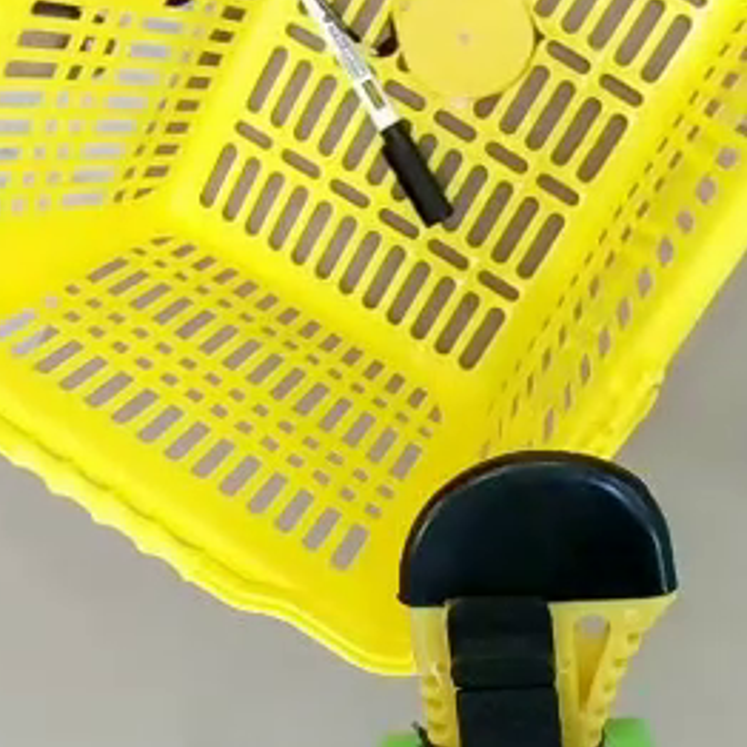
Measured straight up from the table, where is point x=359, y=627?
186 mm.
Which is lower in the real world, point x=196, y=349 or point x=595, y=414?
Point x=196, y=349.
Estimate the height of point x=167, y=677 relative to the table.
0 mm.
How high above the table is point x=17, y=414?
185 mm.
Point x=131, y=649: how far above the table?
0 mm.
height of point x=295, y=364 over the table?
66 mm.
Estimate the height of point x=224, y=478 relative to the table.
155 mm.
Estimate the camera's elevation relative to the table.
480 mm.
